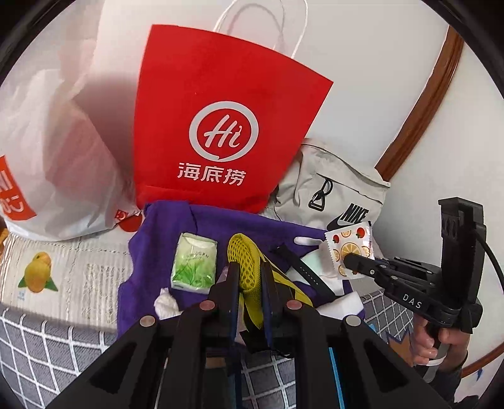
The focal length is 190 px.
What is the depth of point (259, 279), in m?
0.106
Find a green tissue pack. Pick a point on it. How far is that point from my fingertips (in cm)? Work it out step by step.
Where the fingertips would meet: at (248, 268), depth: about 13.1 cm
Green tissue pack: at (193, 270), depth: about 22.8 cm
Forward = object depth - fingertip depth = 22.8 - 13.1 = 9.7 cm
Right of the fingertips: about -6.8 cm
Down from the fingertips: about 3.0 cm
Straight-line distance = sqrt(forward^2 + right^2 + down^2) = sqrt(9.7^2 + (-6.8)^2 + 3.0^2) = 12.2 cm
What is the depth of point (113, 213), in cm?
23.7
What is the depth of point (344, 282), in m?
0.306
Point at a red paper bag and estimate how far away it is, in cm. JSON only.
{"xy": [226, 111], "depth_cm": 19.7}
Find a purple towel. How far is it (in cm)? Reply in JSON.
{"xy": [153, 246], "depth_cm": 22.6}
